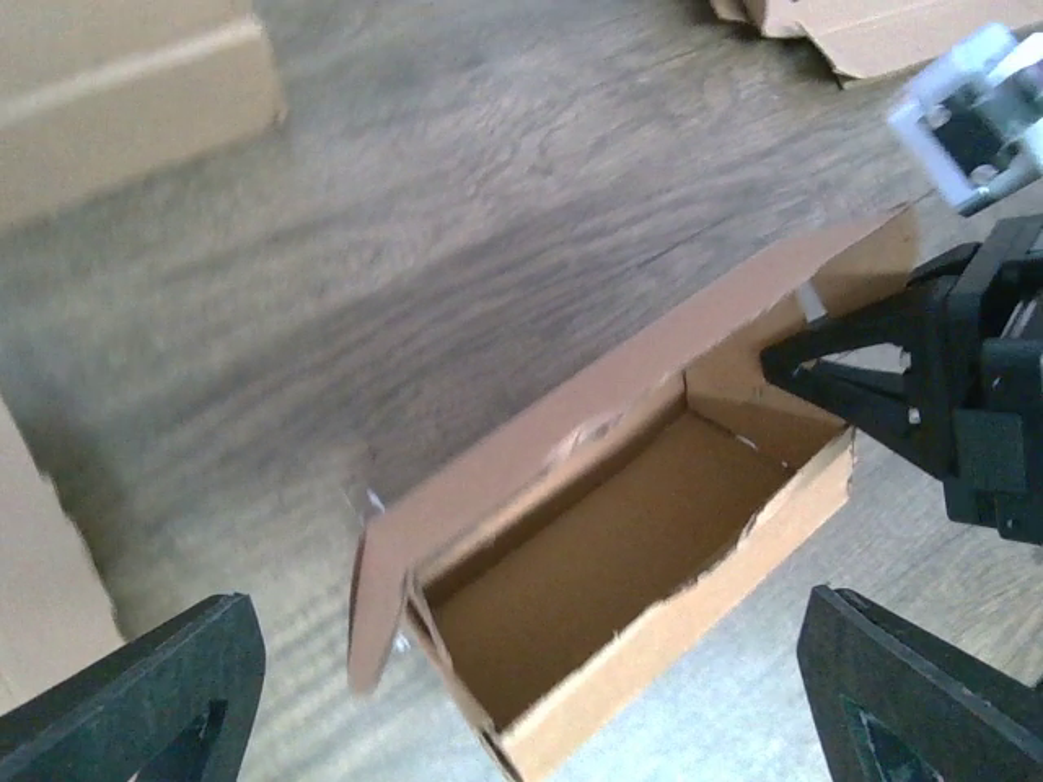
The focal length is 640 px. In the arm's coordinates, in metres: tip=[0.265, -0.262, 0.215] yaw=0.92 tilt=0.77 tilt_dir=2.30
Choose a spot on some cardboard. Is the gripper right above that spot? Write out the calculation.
Cardboard: at (56, 610)
Spot straight below the gripper: (450, 615)
Gap right in the picture ≈ -0.149 m
Gap up in the picture ≈ 0.002 m
Picture right, in the arm's axes = (cos(yaw), sin(yaw)) = (cos(0.92), sin(0.92)) = (0.606, 0.796)
Picture up, in the arm's axes = (-sin(yaw), cos(yaw)) = (-0.796, 0.606)
Move = gap right × picture right + gap up × picture up = -0.149 × (0.606, 0.796) + 0.002 × (-0.796, 0.606) = (-0.092, -0.117) m
Target = tip + move = (0.265, -0.262) + (-0.092, -0.117) = (0.173, -0.379) m
Length of the move = √((-0.092)² + (-0.117)²) = 0.149 m
Lined up (within 0.02 m)? 0.149 ≥ 0.02, so no
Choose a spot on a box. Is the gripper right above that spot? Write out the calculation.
Box: at (577, 549)
Spot straight below the gripper: (450, 615)
Gap right in the picture ≈ 0.054 m
Gap up in the picture ≈ 0.028 m
Picture right, in the arm's axes = (cos(yaw), sin(yaw)) = (cos(0.92), sin(0.92)) = (0.606, 0.796)
Picture up, in the arm's axes = (-sin(yaw), cos(yaw)) = (-0.796, 0.606)
Move = gap right × picture right + gap up × picture up = 0.054 × (0.606, 0.796) + 0.028 × (-0.796, 0.606) = (0.010, 0.060) m
Target = tip + move = (0.265, -0.262) + (0.010, 0.060) = (0.275, -0.202) m
Length of the move = √(0.010² + 0.060²) = 0.061 m
Lined up (within 0.02 m)? 0.061 ≥ 0.02, so no
